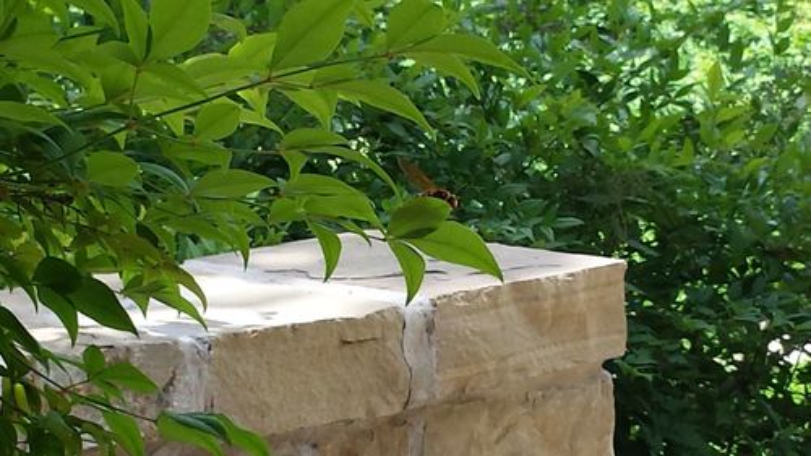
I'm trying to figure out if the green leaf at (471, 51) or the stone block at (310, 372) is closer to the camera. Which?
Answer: The green leaf.
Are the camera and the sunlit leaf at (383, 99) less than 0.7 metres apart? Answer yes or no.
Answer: No.
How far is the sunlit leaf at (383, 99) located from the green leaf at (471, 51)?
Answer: 0.05 metres.
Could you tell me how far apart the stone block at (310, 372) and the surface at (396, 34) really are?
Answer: 0.92 metres.
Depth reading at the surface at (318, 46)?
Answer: 1.22 metres.
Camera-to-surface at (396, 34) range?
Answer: 1.24 metres.
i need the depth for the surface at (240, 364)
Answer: 2.05 metres.
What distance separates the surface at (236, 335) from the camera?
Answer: 2.04 metres.
